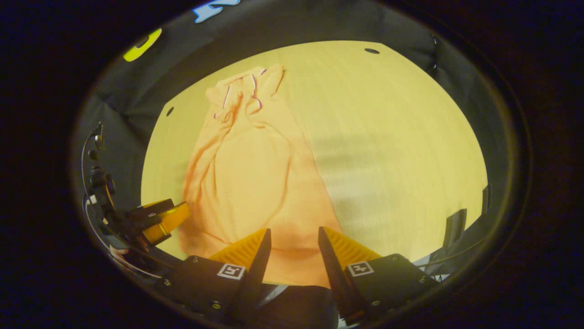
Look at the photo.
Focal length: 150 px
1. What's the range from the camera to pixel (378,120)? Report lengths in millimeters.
226 mm
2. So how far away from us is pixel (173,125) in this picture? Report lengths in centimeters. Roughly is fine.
39 cm
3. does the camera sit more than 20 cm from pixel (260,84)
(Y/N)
Y
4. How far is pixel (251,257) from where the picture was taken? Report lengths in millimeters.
86 mm
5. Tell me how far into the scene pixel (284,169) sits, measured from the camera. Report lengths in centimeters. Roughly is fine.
24 cm
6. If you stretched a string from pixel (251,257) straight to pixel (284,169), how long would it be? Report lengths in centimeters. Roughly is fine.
17 cm
